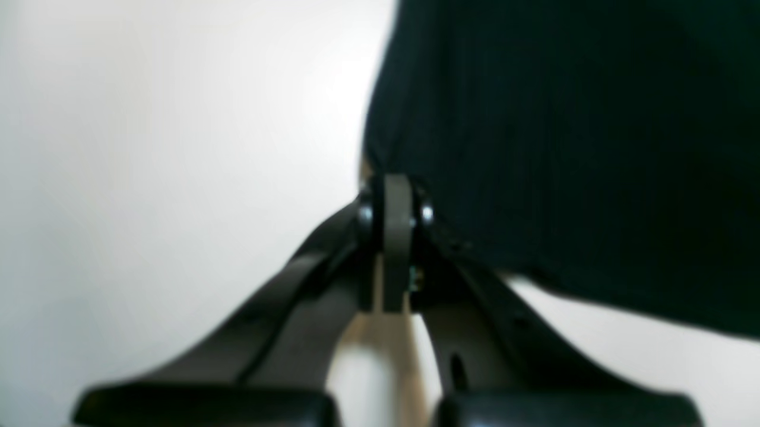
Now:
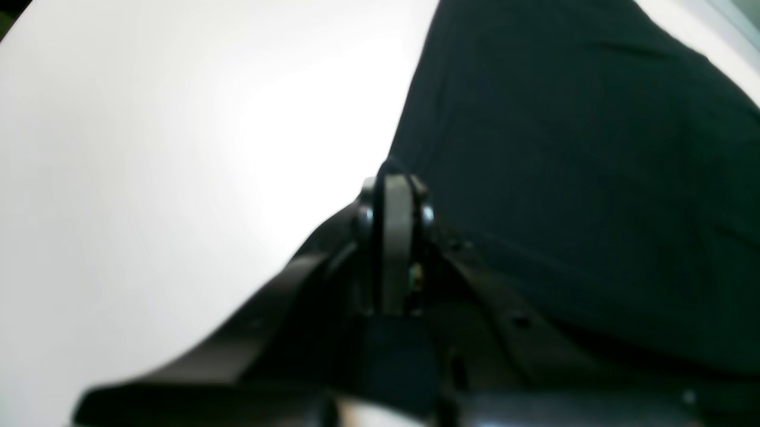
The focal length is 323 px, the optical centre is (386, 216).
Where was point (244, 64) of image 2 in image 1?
out of view
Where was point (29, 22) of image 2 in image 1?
out of view
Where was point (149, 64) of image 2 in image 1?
out of view
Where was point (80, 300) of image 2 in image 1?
out of view
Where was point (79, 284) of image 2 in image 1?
out of view
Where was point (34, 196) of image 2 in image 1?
out of view
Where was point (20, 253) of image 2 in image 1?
out of view
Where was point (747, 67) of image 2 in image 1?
out of view
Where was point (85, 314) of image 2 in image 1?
out of view
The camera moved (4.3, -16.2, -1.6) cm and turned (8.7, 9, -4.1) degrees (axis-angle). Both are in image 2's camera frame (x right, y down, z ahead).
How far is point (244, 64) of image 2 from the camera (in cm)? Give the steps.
In image 1: out of view, so can't triangulate
Depth by eye ≈ 23.3 cm
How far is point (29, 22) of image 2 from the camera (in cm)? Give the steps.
In image 1: out of view, so can't triangulate
Depth by eye ≈ 20.9 cm
